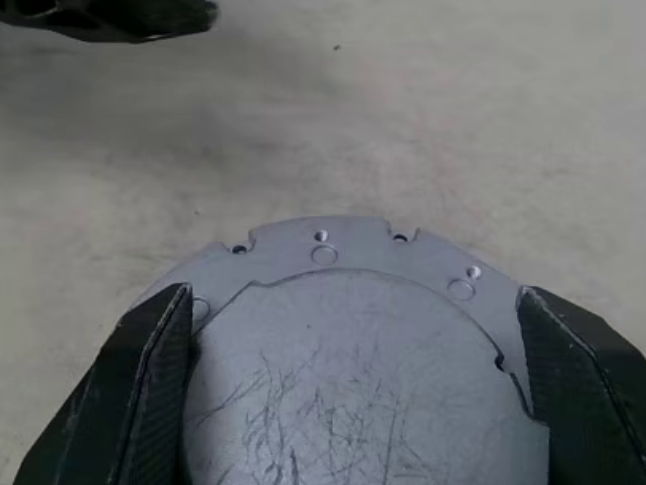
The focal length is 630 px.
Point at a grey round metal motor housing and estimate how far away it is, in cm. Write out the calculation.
Location: (366, 450)
Opposite edges: (185, 424), (528, 402)
Apparent size = sqrt((528 - 185)^2 + (424 - 402)^2) = 344 px
Real size ≈ 5.2 cm
Depth = focal length * real size / apparent size = 630 * 5.2 / 344 = 9.5 cm
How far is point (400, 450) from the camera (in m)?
0.089
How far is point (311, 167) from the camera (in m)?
0.158
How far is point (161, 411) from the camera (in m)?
0.083
